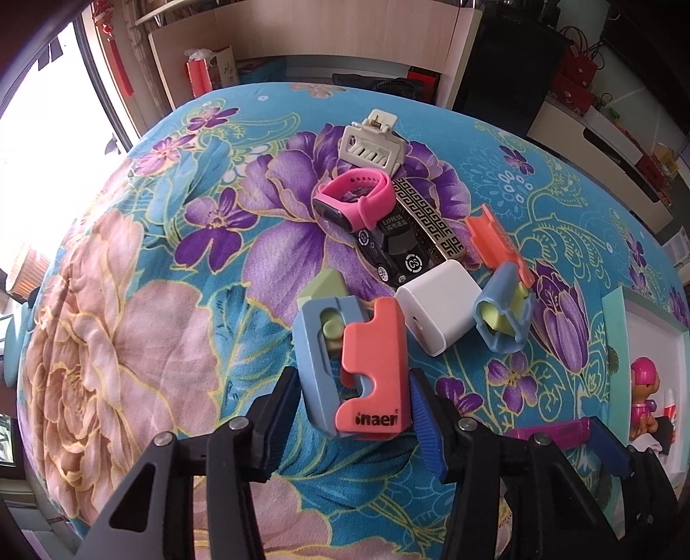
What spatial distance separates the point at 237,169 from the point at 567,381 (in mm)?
323

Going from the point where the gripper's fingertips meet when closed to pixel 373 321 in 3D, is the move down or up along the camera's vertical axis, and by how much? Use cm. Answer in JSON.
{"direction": "up", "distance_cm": 2.6}

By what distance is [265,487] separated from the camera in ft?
0.371

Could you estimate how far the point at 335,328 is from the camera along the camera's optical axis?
0.126 m

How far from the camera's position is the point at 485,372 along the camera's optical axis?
0.479 feet

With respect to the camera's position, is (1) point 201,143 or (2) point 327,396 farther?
(1) point 201,143

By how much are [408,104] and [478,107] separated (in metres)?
0.968

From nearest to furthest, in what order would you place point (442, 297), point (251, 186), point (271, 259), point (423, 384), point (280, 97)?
point (423, 384)
point (442, 297)
point (271, 259)
point (251, 186)
point (280, 97)

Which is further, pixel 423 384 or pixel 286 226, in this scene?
pixel 286 226

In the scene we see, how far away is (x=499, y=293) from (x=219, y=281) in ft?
0.548

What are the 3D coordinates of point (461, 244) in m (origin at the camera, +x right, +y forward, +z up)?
(0.076, 0.166, 0.041)

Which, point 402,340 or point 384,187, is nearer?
point 402,340

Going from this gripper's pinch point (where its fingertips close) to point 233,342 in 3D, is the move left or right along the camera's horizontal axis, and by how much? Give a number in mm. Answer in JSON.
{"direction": "left", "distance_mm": 68}

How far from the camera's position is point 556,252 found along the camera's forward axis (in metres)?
0.188

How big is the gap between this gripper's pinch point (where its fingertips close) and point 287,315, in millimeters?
51

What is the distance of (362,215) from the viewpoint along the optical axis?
5.53 inches

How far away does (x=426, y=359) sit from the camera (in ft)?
0.485

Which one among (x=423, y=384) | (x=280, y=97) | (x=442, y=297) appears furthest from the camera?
(x=280, y=97)

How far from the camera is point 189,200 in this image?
180mm

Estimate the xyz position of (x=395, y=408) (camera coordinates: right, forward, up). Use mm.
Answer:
(19, 106, -45)

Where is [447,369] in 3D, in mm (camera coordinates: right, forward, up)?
(57, 146, -39)

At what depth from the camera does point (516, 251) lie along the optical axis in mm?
159

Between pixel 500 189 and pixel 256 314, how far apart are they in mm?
237

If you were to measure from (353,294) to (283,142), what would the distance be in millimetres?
173

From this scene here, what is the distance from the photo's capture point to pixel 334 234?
179 millimetres

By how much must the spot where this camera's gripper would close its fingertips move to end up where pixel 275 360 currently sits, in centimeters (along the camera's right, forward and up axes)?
(-4.2, 1.2, 0.3)

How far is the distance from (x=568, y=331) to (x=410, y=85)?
94.8cm
